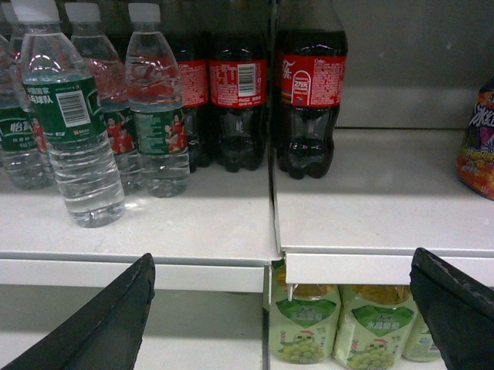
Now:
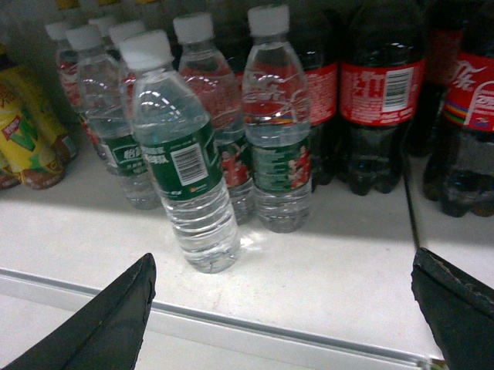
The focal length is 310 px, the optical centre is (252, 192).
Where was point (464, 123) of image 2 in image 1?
[291, 102]
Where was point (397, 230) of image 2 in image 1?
[258, 191]
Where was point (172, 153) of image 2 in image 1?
[57, 95]
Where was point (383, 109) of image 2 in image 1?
[238, 94]
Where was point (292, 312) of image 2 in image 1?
[166, 245]
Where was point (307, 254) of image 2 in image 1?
[184, 209]
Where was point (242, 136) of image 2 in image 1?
[126, 108]
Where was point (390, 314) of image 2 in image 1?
[245, 238]
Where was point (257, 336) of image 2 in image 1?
hidden
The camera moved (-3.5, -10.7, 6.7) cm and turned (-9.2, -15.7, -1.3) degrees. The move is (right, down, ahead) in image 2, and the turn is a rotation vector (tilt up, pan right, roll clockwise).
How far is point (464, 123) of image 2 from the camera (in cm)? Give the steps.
Match in image 1: (291, 102)
Lens distortion: small
With the camera's turn undone = (291, 102) rotated by (9.2, 15.7, 1.3) degrees = (392, 37)
Shift in y = 37 - 123 = -86 px
Pixels from centre = 37 - 192 = -155 px
Depth = (focal length * move down - pixels from centre * move ahead) / shift = (310 * (-10.7) - (-155) * 6.7) / (-86) = (-3317 - (-1038.5)) / (-86) = -2278.5 / (-86) = 26.5 cm
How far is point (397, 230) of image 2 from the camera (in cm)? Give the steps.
Match in image 1: (258, 191)
Lens distortion: small
With the camera's turn undone = (258, 191) rotated by (9.2, 15.7, 1.3) degrees = (347, 140)
Shift in y = 140 - 230 = -90 px
Pixels from centre = 140 - 192 = -52 px
Depth = (focal length * move down - pixels from centre * move ahead) / shift = (310 * (-10.7) - (-52) * 6.7) / (-90) = (-3317 - (-348.4)) / (-90) = -2968.6 / (-90) = 33.0 cm
